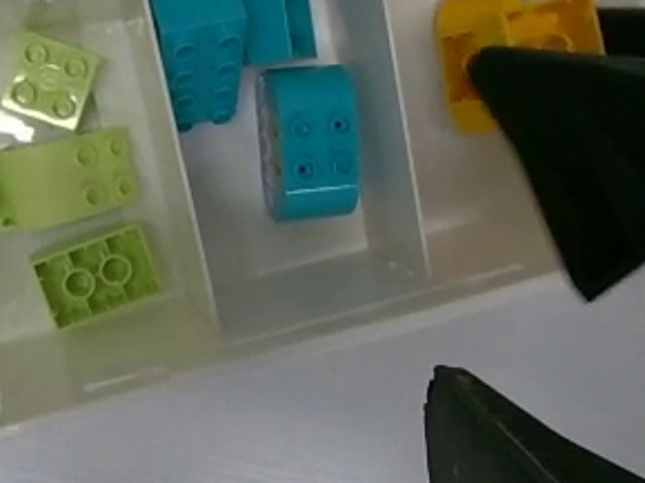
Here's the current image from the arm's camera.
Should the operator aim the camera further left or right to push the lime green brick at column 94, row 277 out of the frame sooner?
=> right
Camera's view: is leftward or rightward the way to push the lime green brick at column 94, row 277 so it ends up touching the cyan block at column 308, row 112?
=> rightward
